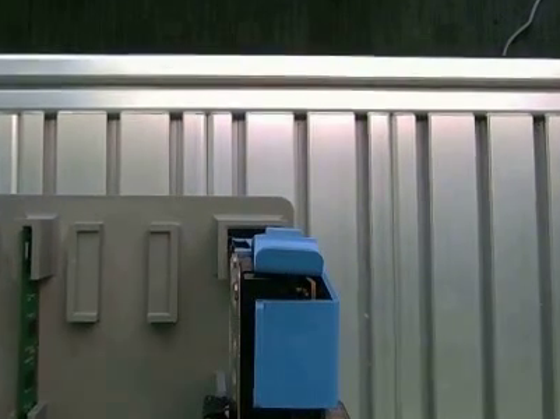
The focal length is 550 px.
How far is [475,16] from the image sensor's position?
1.231m

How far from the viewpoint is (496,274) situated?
369 millimetres

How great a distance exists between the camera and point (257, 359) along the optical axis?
0.412ft

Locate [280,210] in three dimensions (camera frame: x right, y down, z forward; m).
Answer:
(0.000, 0.000, 0.345)

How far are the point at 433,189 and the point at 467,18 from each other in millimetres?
1005

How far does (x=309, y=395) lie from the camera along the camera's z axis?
0.416 ft

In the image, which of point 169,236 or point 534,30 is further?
point 534,30

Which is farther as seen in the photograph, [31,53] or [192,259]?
[31,53]

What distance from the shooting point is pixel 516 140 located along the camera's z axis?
37.2cm

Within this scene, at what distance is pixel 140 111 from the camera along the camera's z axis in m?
0.344

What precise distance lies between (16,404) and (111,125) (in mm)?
173

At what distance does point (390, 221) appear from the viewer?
36.2cm

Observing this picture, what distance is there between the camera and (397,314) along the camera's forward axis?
36.2 cm

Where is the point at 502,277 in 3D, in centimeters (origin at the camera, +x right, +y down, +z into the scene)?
(14.3, 4.4, 37.0)

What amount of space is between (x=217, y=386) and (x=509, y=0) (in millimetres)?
1204

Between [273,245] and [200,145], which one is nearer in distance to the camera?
[273,245]

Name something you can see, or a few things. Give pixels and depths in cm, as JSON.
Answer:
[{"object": "green memory stick", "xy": [28, 303], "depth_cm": 30.9}, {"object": "disk", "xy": [289, 333], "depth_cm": 12.6}]

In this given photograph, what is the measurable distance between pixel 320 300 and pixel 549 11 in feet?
4.442
